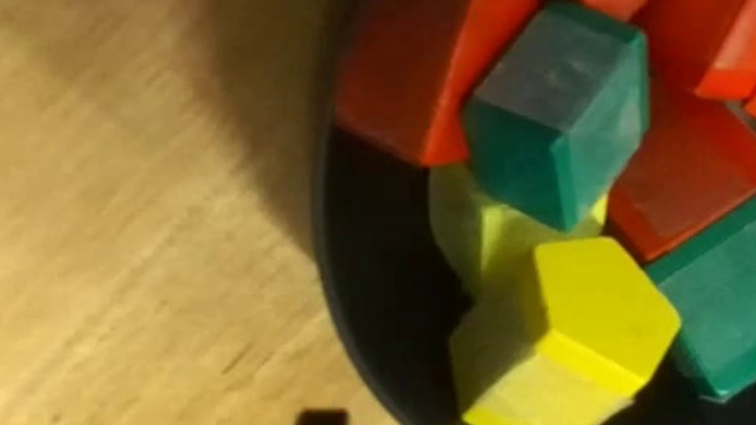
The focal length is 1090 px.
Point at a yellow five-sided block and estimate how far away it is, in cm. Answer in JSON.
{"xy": [568, 329], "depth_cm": 23.1}
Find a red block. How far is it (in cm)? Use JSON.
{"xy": [443, 18], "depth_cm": 21.6}
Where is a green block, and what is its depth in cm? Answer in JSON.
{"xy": [746, 282], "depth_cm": 26.0}
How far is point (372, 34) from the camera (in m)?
0.223
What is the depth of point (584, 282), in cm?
24.1
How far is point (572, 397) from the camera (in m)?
0.243
